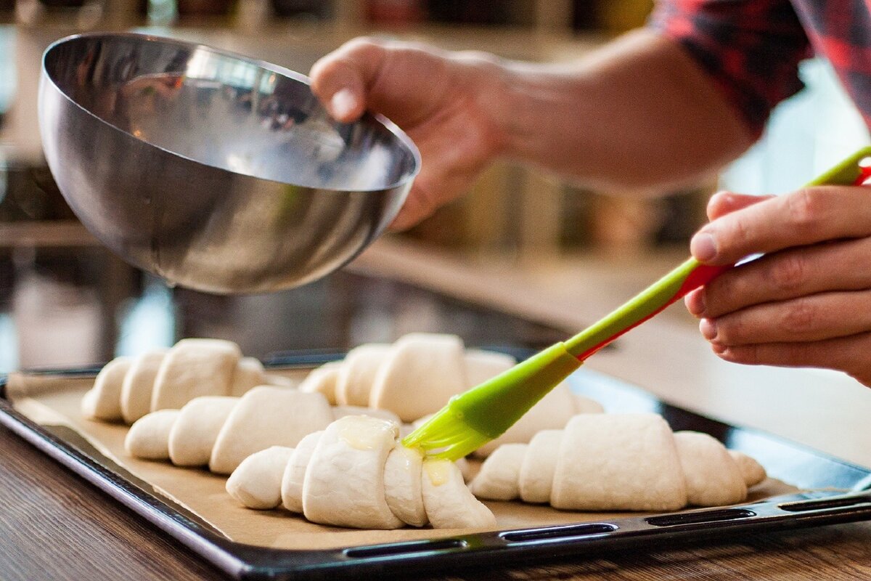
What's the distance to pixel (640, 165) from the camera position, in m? 1.184 m
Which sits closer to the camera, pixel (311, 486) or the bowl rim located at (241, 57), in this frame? pixel (311, 486)
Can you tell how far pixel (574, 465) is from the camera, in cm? 70.6 cm
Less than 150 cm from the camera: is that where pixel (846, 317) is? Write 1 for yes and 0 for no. 1
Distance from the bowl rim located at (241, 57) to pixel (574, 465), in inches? 12.0 in
